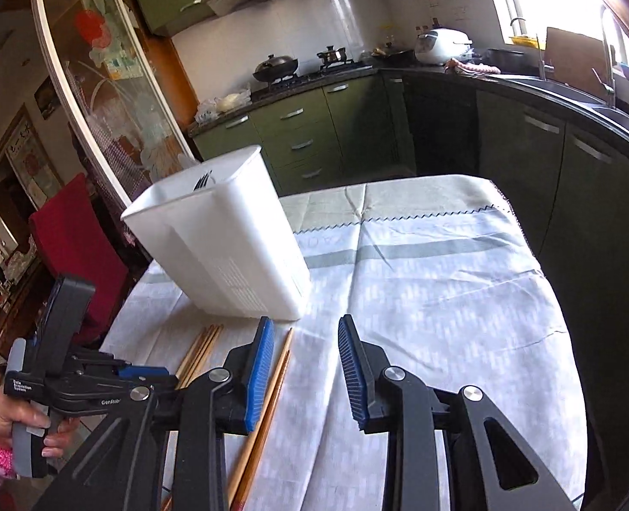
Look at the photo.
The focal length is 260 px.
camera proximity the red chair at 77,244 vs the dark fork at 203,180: the dark fork
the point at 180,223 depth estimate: 18cm
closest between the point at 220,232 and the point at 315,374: the point at 220,232
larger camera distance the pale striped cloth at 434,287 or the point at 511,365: the pale striped cloth at 434,287
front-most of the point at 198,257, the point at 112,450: the point at 112,450
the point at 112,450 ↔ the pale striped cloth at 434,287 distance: 26cm
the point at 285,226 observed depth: 22cm
